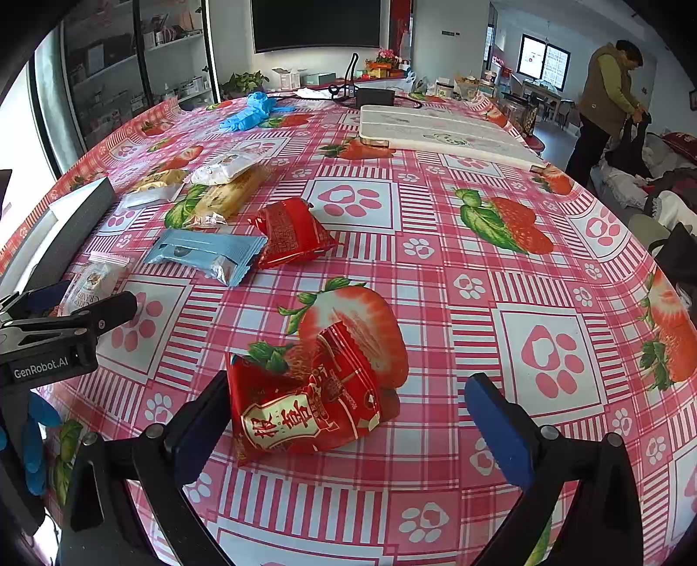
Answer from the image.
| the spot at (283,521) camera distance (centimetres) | 7.6 |
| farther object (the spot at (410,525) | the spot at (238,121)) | spot at (238,121) |
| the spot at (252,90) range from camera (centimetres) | 147.7 |
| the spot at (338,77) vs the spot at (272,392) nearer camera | spot at (272,392) |
